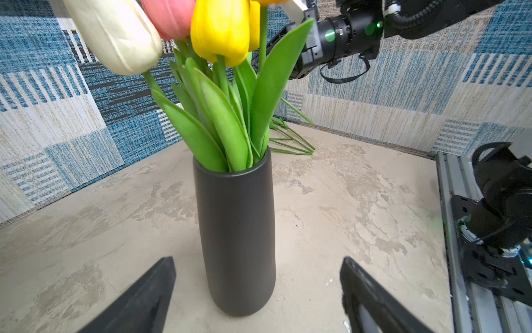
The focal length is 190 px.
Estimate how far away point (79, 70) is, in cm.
43.4
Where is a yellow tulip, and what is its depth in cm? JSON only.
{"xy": [220, 17], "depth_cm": 9.8}
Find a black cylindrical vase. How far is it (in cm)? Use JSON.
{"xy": [235, 196], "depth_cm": 15.2}
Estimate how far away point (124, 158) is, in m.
0.56
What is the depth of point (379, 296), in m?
0.07
